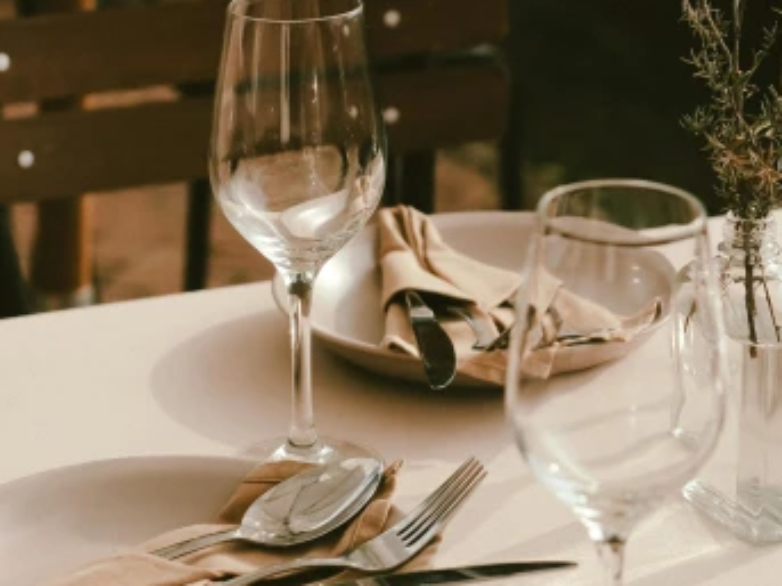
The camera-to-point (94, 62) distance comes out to 2.12 m.
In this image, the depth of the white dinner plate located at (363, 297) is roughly 1.62 m.
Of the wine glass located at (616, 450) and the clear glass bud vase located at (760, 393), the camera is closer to the wine glass.
